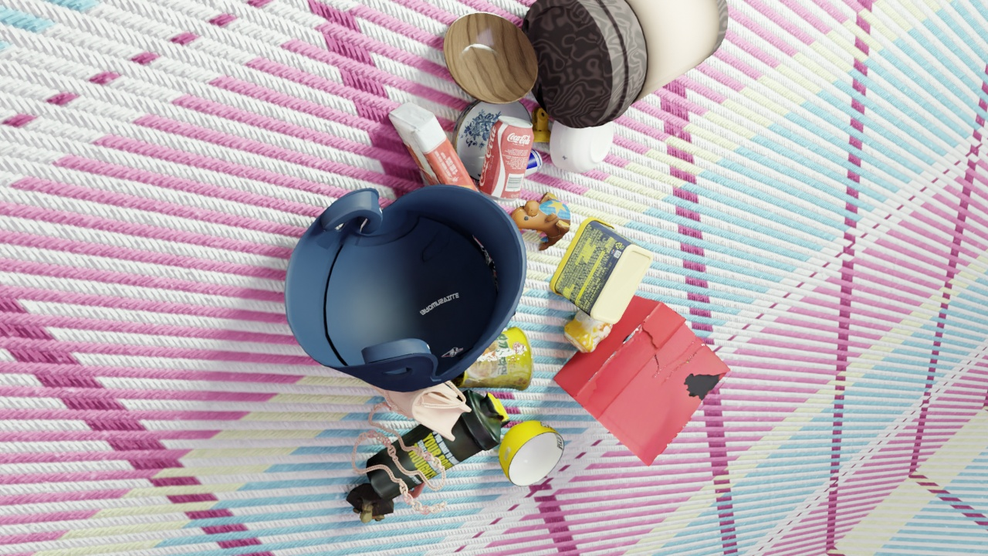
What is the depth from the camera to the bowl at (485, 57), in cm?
84.7
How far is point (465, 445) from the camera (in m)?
1.02
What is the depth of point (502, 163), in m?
0.85
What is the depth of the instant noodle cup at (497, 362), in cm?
107.4
